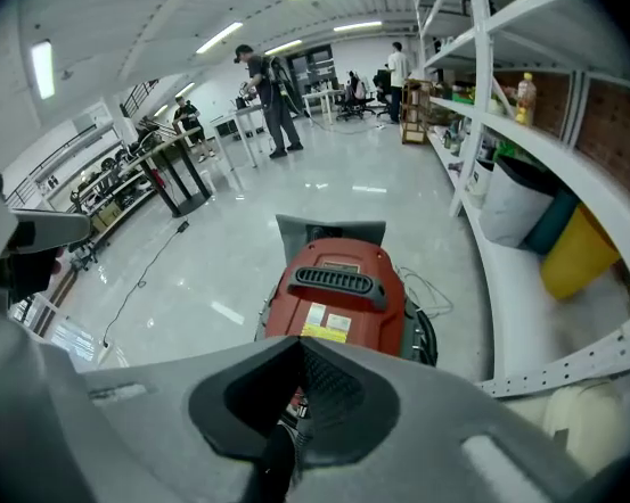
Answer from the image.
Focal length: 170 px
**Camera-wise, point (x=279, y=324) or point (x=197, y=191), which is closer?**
Point (x=279, y=324)

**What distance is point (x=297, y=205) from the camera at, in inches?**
48.3 inches

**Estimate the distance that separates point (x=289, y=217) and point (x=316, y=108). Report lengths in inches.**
240.7 inches

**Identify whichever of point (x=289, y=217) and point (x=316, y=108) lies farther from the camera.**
Point (x=316, y=108)

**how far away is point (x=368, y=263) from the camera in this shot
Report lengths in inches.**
10.2 inches

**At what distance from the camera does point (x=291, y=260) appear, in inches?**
19.6 inches

